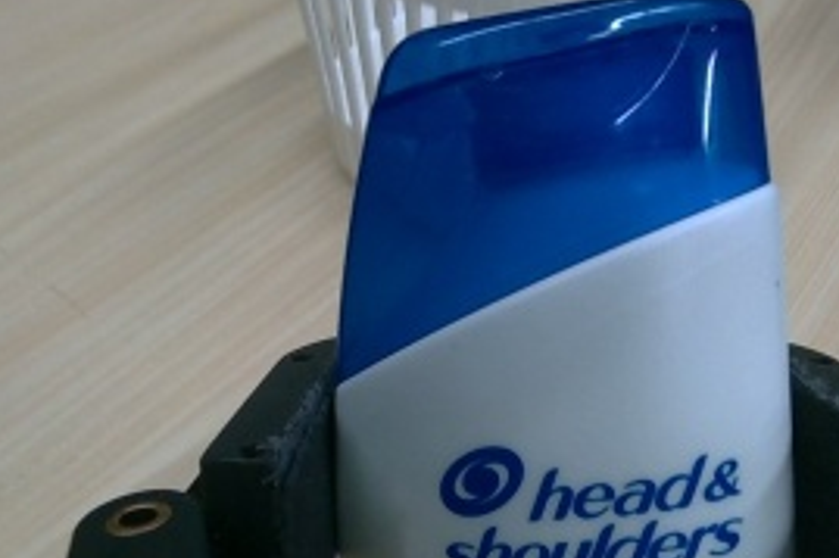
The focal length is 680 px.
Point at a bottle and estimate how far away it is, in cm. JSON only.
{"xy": [562, 409], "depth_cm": 7.1}
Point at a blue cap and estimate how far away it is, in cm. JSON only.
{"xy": [569, 116], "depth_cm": 7.0}
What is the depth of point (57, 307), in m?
0.208
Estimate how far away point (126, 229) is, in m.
0.227
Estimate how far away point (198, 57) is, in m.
0.279
